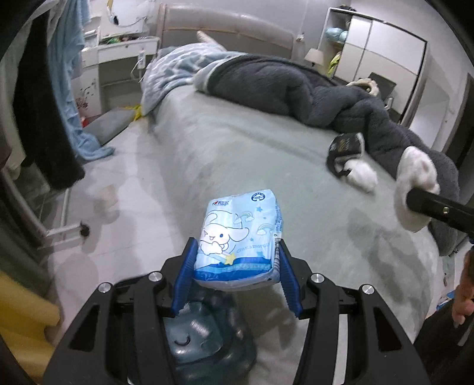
So how far away from us is the dark fleece blanket at x=270, y=84 in this picture (cm)? Tell me briefly.
In camera coordinates, the dark fleece blanket at x=270, y=84 has a depth of 37.0 centimetres.
the pale blue tissue pack how wide
Give it in cm. Tell me briefly.
The span of the pale blue tissue pack from edge to edge is 5.2 centimetres.
distance camera the caster
Give it in cm. Tell me briefly.
The camera sees the caster at a depth of 50.7 centimetres.
